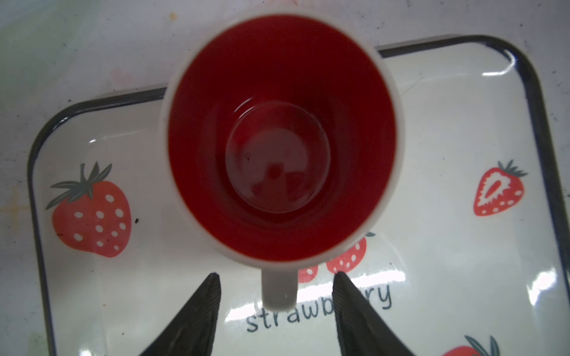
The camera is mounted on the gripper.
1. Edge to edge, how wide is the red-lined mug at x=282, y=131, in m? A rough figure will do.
About 0.08 m.
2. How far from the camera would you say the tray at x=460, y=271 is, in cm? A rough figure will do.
About 15 cm.
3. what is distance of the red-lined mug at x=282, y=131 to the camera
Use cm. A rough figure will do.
About 14 cm.
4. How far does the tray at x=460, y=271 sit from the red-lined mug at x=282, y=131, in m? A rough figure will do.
About 0.16 m.
